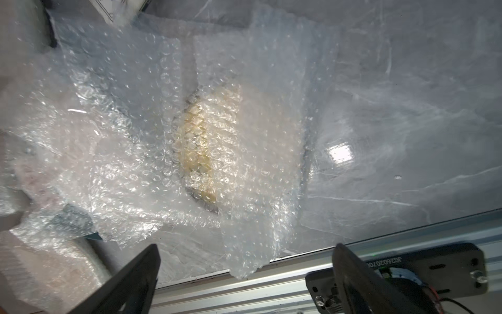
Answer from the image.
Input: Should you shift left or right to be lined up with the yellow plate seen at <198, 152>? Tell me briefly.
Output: From what I can see, left.
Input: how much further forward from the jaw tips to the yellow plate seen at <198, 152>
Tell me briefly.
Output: 10.4 centimetres more.
